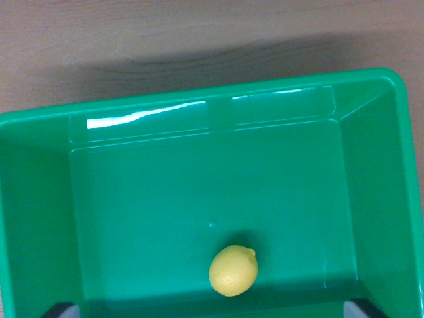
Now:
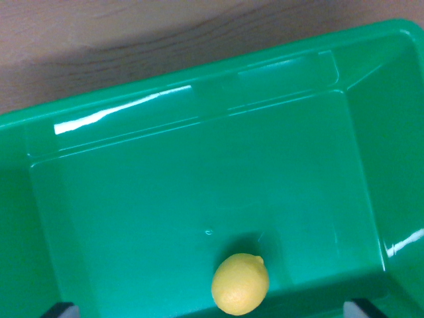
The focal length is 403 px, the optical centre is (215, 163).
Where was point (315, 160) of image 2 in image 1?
[308, 175]
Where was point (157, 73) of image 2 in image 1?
[185, 87]
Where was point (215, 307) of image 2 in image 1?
[210, 288]
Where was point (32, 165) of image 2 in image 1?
[71, 151]
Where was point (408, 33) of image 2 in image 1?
[390, 80]
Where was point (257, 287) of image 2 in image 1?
[247, 273]
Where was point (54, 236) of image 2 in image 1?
[81, 212]
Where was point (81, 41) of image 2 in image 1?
[126, 53]
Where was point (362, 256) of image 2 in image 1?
[339, 261]
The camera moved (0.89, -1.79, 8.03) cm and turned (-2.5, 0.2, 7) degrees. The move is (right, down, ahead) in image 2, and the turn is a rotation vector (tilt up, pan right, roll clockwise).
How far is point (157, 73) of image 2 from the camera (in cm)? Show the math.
Same point in image 1: (185, 87)
Lens distortion: small
Without the rotation = (185, 87) rotated by (2.5, -0.2, -7) degrees = (173, 73)
Shift in x = 173 - 157 = 16 px
Pixels from centre = 173 - 215 = -42 px
Depth = (focal length * move right - pixels from centre * move ahead) / shift = (403 * 0.89 - (-42) * 8.03) / 16 = (358.67 - (-337.26)) / 16 = 695.93 / 16 = 43.5 cm
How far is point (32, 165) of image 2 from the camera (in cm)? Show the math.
Same point in image 1: (71, 151)
Lens distortion: small
Without the rotation = (71, 151) rotated by (2.5, -0.2, -7) degrees = (68, 151)
Shift in x = 68 - 32 = 36 px
Pixels from centre = 68 - 215 = -147 px
Depth = (focal length * move right - pixels from centre * move ahead) / shift = (403 * 0.89 - (-147) * 8.03) / 36 = (358.67 - (-1180.41)) / 36 = 1539.08 / 36 = 42.8 cm
